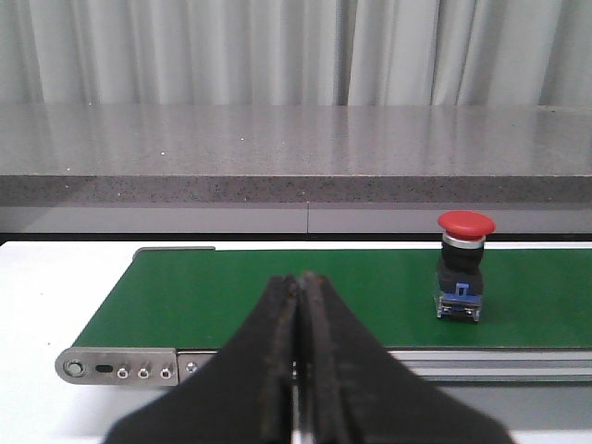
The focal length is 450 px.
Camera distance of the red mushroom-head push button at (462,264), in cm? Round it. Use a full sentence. Measured from the camera, the red mushroom-head push button at (462,264) is 34 cm away.
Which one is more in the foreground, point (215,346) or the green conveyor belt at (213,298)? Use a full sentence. Of point (215,346) and the green conveyor belt at (213,298), the one in front from the camera's view is point (215,346).
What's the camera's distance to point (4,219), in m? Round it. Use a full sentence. From the viewpoint of this photo, point (4,219) is 0.62 m away.
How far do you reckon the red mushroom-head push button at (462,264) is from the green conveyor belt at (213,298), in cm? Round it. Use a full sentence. The distance separating the red mushroom-head push button at (462,264) and the green conveyor belt at (213,298) is roughly 20 cm.
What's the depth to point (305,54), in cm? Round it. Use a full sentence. Measured from the camera, point (305,54) is 100 cm away.
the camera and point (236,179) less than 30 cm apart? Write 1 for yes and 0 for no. 0
